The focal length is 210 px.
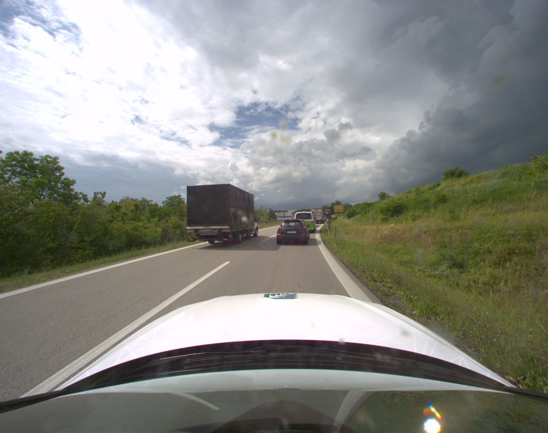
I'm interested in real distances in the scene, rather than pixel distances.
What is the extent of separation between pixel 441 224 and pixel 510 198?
22.4 ft

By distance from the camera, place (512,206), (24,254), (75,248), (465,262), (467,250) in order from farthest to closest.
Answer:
1. (75,248)
2. (512,206)
3. (24,254)
4. (467,250)
5. (465,262)

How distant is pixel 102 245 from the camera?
42.3 ft

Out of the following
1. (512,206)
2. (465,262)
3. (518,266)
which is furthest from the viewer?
(512,206)

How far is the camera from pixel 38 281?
517 centimetres

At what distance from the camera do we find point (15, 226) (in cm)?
881

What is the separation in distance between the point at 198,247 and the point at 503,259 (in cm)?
1168

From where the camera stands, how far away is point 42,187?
537 inches

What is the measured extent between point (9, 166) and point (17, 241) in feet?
30.4

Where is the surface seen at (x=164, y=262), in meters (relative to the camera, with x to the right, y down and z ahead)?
(-4.02, 1.65, 7.24)

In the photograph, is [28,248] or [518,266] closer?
[518,266]

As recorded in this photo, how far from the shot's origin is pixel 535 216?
22.4 feet

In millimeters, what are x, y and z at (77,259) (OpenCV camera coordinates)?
(-11034, 2394, 11272)

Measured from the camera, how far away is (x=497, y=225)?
6.62 meters

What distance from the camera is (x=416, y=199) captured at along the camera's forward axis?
2089cm

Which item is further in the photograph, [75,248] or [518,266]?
[75,248]

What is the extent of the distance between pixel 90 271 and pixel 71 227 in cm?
1092

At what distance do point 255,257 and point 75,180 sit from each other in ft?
61.4

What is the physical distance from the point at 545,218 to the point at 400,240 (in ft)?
15.1

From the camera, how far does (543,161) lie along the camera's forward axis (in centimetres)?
1511

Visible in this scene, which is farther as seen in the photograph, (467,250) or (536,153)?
(536,153)

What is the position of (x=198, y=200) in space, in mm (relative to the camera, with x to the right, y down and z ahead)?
(-3912, -720, 10161)

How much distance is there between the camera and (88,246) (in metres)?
12.3
